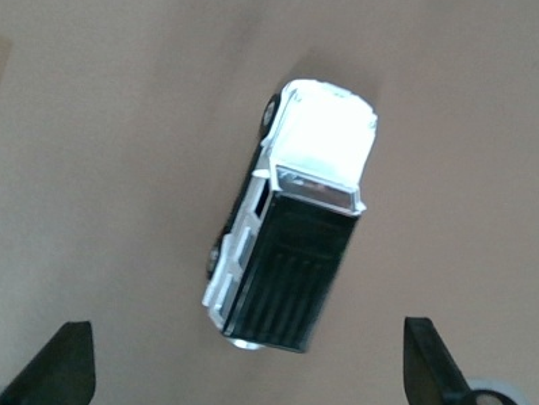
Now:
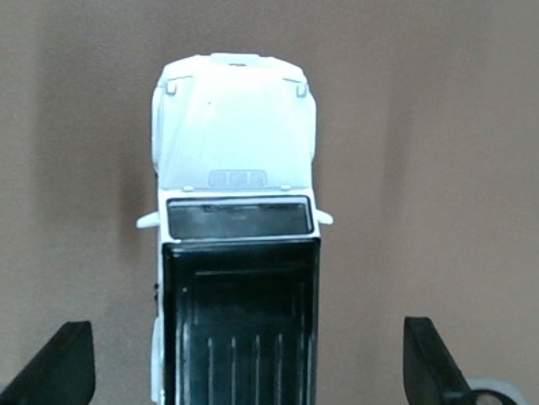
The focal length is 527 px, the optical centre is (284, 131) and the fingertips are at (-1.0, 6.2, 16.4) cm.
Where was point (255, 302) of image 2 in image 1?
[312, 241]
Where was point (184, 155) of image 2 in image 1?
[293, 142]
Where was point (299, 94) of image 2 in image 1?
[370, 125]
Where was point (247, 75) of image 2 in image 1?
[342, 104]
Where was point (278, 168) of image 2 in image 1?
[342, 168]
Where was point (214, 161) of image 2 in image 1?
[308, 151]
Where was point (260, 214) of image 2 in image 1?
[326, 191]
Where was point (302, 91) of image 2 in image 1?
[372, 124]
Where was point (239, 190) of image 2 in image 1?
[317, 173]
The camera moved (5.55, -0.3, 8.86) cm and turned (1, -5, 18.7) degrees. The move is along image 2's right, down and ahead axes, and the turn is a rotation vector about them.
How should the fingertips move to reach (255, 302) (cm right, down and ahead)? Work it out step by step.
Same point in image 1: (312, 241)
Lens distortion: small
Without the rotation = (312, 241) rotated by (-1, 5, -18.7) degrees = (394, 229)
Shift in x = 394 - 255 = 139 px
Pixels from centre = 394 - 284 = 110 px
Depth = (focal length * move right - pixels from centre * move ahead) / shift = (527 * 5.55 - 110 * 8.86) / 139 = (2924.85 - 974.6) / 139 = 1950.25 / 139 = 14.0 cm
Right of the camera = (x - centre x) * depth / focal length = (255 - 284) * 14.0 / 527 = -0.8 cm
Down from the camera = (y - centre y) * depth / focal length = (302 - 131) * 14.0 / 527 = 4.5 cm
From the fingertips = (right, down, depth) - fingertips = (-0.8, 4.5, 14.0) - (-1.0, 6.2, 16.4) = (0.2, -1.7, -2.4) cm
Between the fingers? no
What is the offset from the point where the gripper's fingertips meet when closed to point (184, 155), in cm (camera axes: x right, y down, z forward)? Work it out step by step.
Same point in image 1: (293, 142)
Lens distortion: small
Without the rotation = (293, 142) rotated by (-1, 5, -18.7) degrees = (343, 140)
Shift in x = 343 - 184 = 159 px
Pixels from centre = 343 - 284 = 59 px
Depth = (focal length * move right - pixels from centre * move ahead) / shift = (527 * 5.55 - 59 * 8.86) / 159 = (2924.85 - 522.74) / 159 = 2402.11 / 159 = 15.1 cm
Right of the camera = (x - centre x) * depth / focal length = (184 - 284) * 15.1 / 527 = -2.9 cm
Down from the camera = (y - centre y) * depth / focal length = (155 - 131) * 15.1 / 527 = 0.7 cm
From the fingertips = (right, down, depth) - fingertips = (-2.9, 0.7, 15.1) - (-1.0, 6.2, 16.4) = (-1.9, -5.5, -1.3) cm
Between the fingers? no
